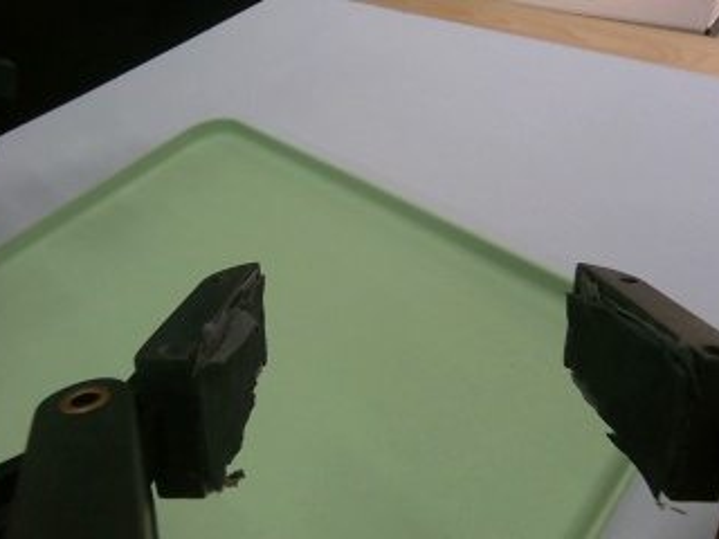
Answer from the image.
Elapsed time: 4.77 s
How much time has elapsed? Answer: 4.77 seconds
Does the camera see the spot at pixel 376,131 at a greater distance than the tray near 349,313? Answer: Yep.
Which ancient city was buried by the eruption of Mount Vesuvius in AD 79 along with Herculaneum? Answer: Pompeii
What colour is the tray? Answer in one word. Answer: Green
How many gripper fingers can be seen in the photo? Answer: There are two gripper fingers.
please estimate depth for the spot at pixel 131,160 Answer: Roughly 16.4 in.
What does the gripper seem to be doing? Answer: Hovering open over a tray
